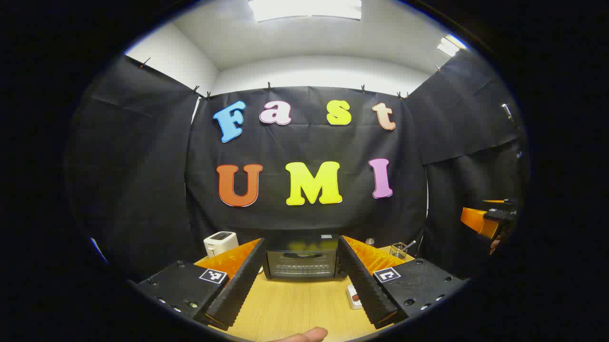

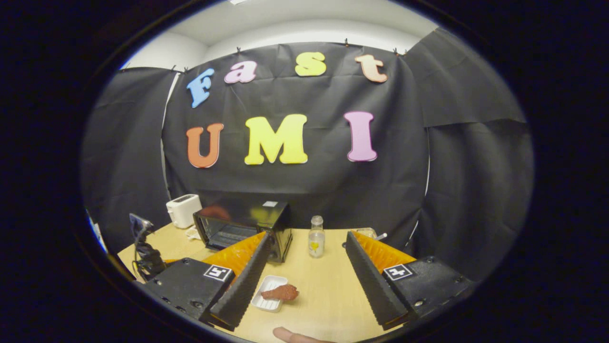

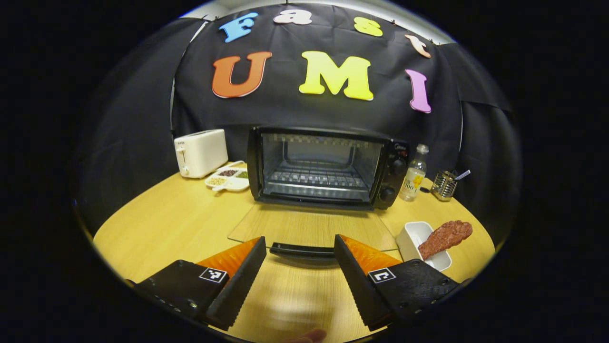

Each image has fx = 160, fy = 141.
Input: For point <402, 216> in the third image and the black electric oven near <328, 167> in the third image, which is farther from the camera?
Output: black electric oven near <328, 167> in the third image
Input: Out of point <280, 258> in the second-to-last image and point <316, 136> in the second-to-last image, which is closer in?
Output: point <280, 258> in the second-to-last image
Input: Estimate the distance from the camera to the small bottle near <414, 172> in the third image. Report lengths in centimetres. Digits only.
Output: 33.5
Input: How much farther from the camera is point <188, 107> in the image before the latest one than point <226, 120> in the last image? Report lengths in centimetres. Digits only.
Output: 15.6
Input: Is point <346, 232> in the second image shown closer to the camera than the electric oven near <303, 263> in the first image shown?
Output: no
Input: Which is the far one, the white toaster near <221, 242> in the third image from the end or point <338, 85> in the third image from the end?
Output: point <338, 85> in the third image from the end
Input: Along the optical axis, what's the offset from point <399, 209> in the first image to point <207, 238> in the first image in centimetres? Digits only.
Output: -25.1
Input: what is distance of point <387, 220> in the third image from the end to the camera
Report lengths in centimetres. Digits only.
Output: 80.9
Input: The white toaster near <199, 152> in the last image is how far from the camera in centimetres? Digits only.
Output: 39.1
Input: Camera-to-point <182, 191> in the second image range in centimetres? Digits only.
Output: 84.6
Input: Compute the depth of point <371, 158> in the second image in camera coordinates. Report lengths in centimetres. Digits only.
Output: 74.9
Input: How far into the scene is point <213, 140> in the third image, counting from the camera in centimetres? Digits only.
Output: 45.7
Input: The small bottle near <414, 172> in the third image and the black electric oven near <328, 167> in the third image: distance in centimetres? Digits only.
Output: 26.8
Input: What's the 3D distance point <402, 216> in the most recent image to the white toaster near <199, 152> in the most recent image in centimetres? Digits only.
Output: 60.6
